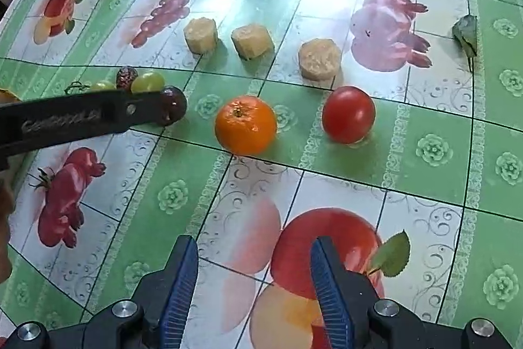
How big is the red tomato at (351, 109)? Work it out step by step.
True size ≈ 3.2 cm
Edge pixels: (335, 141), (361, 90)
Size in the image = √((361 - 335)² + (141 - 90)²) = 57 px
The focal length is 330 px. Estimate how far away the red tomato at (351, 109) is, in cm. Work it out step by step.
Distance from the camera = focal length × true size / size in the image = 330 × 3.2 / 57 = 18.5 cm
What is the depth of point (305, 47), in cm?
21.5
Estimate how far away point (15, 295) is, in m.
0.216
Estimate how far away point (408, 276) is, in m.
0.150
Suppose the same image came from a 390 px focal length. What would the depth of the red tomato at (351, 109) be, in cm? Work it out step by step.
Distance from the camera = focal length × true size / size in the image = 390 × 3.2 / 57 = 21.9 cm
